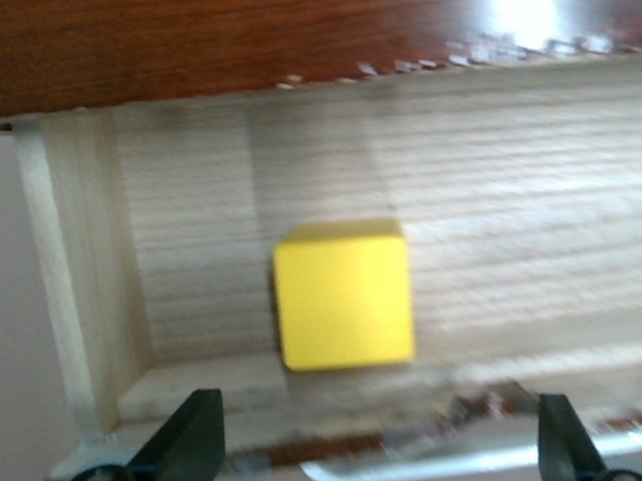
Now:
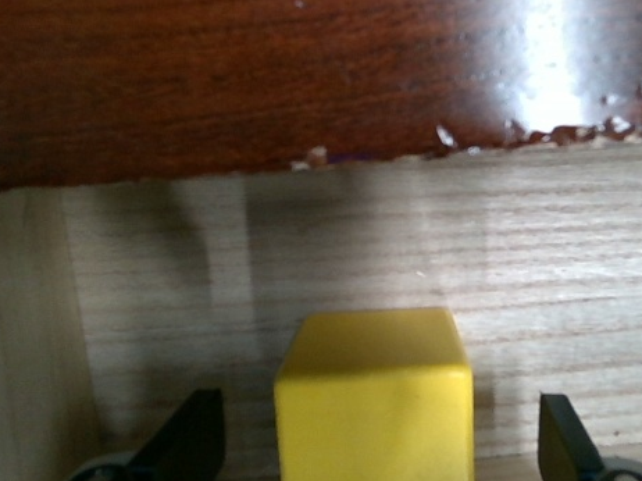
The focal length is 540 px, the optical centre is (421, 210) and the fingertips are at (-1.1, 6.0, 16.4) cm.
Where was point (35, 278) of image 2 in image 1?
[104, 196]
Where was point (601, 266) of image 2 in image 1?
[510, 184]
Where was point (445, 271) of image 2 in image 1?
[396, 191]
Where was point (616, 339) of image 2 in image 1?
[524, 240]
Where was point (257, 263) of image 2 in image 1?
[259, 188]
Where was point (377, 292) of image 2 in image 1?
[347, 208]
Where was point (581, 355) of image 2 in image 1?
[500, 252]
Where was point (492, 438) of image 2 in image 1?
[437, 318]
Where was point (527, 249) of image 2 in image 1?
[455, 173]
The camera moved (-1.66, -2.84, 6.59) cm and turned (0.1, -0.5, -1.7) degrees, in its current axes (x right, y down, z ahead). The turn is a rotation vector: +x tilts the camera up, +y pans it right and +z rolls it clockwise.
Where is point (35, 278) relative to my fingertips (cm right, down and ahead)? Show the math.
In image 1: (104, 196)
Lens distortion: small
Corrected for the turn = (104, 196) rotated by (-0.1, 0.5, 1.7) degrees = (111, 188)
Disparity in y = 188 - 278 = -90 px
Pixels from centre = 188 - 210 = -22 px
Depth = (focal length * move down - pixels from centre * move ahead) / disparity = (540 * (-2.84) - (-22) * 6.59) / (-90) = (-1533.6 - (-144.98)) / (-90) = -1388.62 / (-90) = 15.4 cm
Right of the camera: about -11.2 cm
Down from the camera: about 2.0 cm
From the fingertips = (right, down, depth) - fingertips = (-11.2, 2.0, 15.4) - (-1.1, 6.0, 16.4) = (-10.1, -4.0, -1.0) cm
If I closed now, would that point be between the fingertips? no
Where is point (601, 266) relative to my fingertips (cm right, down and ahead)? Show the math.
In image 1: (510, 184)
Lens distortion: small
Corrected for the turn = (510, 184) rotated by (-0.1, 0.5, 1.7) degrees = (516, 188)
Disparity in x = 516 - 601 = -85 px
Pixels from centre = 516 - 421 = 95 px
Depth = (focal length * move right - pixels from centre * move ahead) / disparity = (540 * (-1.66) - 95 * 6.59) / (-85) = (-896.4 - 626.05) / (-85) = -1522.45 / (-85) = 17.9 cm
Right of the camera = (x - centre x) * depth / focal length = (601 - 421) * 17.9 / 540 = 6.0 cm
Down from the camera = (y - centre y) * depth / focal length = (266 - 210) * 17.9 / 540 = 1.9 cm
From the fingertips = (right, down, depth) - fingertips = (6.0, 1.9, 17.9) - (-1.1, 6.0, 16.4) = (7.1, -4.1, 1.5) cm
If I closed now, would that point be between the fingertips? no
